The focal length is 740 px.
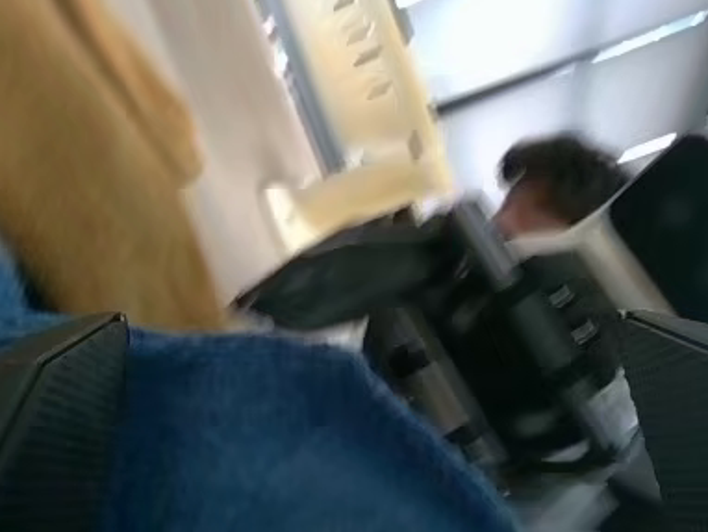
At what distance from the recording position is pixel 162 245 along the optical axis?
193 mm

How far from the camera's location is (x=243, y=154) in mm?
421

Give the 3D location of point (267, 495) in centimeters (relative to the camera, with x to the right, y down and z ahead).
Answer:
(-1.1, 2.9, 9.0)

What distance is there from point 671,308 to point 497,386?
1.74 inches

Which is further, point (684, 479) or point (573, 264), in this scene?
point (573, 264)

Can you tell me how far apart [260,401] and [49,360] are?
0.03 m

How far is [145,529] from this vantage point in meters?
0.09

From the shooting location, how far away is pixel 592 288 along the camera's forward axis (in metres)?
0.18

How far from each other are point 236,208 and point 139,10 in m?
0.11

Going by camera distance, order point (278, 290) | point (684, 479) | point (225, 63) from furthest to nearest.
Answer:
point (225, 63)
point (278, 290)
point (684, 479)

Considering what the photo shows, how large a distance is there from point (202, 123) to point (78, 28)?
0.464 ft

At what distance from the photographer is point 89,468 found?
0.08 meters

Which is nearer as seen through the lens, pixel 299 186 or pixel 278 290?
pixel 278 290

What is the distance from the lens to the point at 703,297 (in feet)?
0.55

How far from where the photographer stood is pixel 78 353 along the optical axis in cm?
8.1

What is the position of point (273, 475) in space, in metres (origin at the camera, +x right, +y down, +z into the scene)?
(-0.010, 0.027, 0.092)

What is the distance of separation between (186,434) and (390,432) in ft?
0.09

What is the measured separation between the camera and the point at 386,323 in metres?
0.19

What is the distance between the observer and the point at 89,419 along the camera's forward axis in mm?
84

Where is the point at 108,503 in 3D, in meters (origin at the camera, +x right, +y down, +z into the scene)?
(-0.030, 0.030, 0.089)

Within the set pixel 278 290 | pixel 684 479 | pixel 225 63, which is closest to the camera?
pixel 684 479

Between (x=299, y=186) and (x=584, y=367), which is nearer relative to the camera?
(x=584, y=367)

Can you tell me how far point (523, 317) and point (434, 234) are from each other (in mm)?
29
